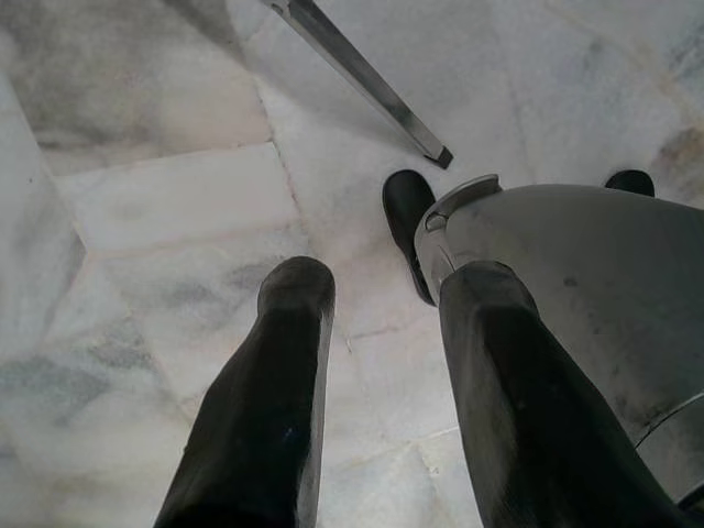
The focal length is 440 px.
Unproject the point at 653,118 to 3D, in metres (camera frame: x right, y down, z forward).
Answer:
(0.376, -0.190, 0.551)

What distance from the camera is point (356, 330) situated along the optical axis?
598mm

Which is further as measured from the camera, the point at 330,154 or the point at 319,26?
the point at 330,154

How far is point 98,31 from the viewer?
51.7 centimetres

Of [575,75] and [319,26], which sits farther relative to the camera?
[575,75]

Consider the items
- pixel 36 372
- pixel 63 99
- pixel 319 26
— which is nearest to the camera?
pixel 319 26

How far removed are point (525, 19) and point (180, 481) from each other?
610mm

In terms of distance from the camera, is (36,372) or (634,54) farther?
(36,372)

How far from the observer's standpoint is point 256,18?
515 millimetres

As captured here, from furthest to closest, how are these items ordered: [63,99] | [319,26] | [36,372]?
[36,372] → [63,99] → [319,26]

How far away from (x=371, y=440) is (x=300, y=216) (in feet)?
1.087

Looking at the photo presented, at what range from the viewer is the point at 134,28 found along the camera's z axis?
0.517m

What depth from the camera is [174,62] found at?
1.722 ft

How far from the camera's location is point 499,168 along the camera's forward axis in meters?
0.558

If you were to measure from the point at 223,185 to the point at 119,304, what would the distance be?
0.216 meters

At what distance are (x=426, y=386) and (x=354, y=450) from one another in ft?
0.456

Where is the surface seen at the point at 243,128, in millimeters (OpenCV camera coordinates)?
(-138, -173, 543)

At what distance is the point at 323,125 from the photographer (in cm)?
54.3

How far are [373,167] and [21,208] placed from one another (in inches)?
17.90

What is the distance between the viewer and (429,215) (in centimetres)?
34.5

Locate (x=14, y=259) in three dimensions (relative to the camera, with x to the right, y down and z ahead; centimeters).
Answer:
(-44.8, -1.3, 57.2)

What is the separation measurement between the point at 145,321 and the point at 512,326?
60.8 centimetres

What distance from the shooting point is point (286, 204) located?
0.563 metres
